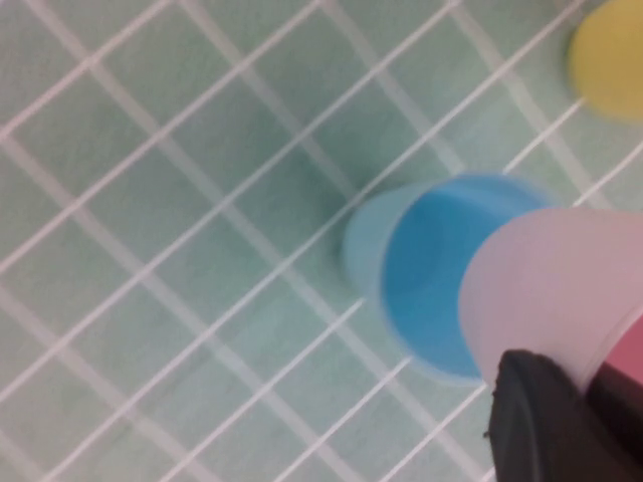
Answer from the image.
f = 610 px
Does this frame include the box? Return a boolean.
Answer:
False
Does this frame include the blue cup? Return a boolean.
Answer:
True
